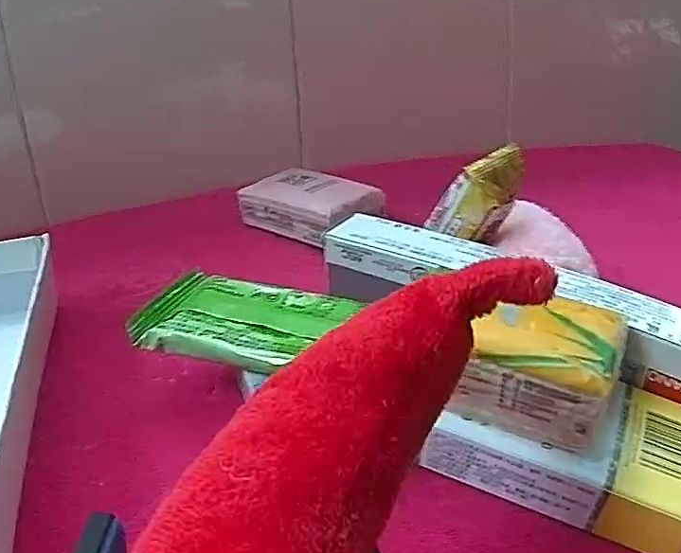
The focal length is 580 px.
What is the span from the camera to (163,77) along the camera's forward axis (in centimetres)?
36.6

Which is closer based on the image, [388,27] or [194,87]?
[194,87]

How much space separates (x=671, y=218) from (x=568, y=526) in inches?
12.28

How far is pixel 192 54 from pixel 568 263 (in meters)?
0.274

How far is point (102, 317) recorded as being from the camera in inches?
10.39

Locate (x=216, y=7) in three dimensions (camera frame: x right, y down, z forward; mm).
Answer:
(-74, -185, 359)

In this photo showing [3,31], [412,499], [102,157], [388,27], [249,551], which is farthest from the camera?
[388,27]

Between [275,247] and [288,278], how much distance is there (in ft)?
0.122

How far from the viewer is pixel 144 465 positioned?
18.3 cm

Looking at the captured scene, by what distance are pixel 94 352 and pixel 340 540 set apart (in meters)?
0.193

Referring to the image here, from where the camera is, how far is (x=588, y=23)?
0.479m

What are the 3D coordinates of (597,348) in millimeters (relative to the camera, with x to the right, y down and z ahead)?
(75, 18, 157)

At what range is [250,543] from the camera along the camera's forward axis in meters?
0.074

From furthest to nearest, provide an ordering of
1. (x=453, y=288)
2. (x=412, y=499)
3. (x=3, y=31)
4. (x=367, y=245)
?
1. (x=3, y=31)
2. (x=367, y=245)
3. (x=412, y=499)
4. (x=453, y=288)

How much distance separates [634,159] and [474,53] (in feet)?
0.634

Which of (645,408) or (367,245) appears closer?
(645,408)

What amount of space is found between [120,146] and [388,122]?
0.202 metres

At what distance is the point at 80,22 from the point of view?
327 millimetres

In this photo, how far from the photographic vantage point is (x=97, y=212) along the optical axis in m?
0.384

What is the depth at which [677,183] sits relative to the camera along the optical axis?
46.2cm

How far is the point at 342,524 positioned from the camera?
8.1 cm

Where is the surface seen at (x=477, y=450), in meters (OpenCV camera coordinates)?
(0.043, 0.051, 0.170)

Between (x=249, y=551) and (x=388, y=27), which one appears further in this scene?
(x=388, y=27)
